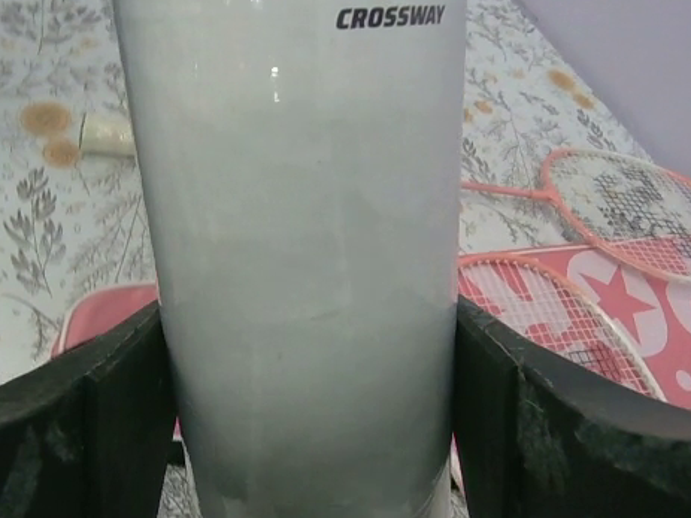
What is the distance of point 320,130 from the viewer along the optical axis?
8.4cm

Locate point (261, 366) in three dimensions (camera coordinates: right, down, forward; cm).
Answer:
(-1.4, 1.8, 9.9)

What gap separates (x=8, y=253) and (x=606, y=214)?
54.7cm

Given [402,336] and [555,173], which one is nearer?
[402,336]

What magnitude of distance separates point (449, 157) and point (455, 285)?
0.028m

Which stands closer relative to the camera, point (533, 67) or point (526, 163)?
point (526, 163)

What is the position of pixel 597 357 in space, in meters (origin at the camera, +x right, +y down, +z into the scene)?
(0.197, 0.077, 0.470)

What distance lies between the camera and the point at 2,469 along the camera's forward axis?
0.062 metres

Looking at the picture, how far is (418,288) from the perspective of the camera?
0.338 feet

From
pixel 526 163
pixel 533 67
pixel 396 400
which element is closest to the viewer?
pixel 396 400

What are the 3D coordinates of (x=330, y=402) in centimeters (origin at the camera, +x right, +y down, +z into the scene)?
(-0.3, 2.5, 10.3)

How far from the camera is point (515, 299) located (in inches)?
19.02

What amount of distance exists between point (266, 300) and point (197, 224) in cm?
1.6

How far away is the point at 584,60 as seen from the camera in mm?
775

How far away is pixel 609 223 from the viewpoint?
603mm

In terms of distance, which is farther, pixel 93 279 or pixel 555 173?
pixel 555 173

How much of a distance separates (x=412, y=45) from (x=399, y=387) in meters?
0.059

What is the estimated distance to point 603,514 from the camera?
0.218 feet

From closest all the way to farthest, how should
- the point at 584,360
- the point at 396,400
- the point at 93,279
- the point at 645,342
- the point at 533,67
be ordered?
the point at 396,400 → the point at 93,279 → the point at 584,360 → the point at 645,342 → the point at 533,67

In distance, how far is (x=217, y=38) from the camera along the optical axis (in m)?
0.080

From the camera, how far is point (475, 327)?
11.9 cm

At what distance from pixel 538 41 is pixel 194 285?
2.659 ft

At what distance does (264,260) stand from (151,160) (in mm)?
26
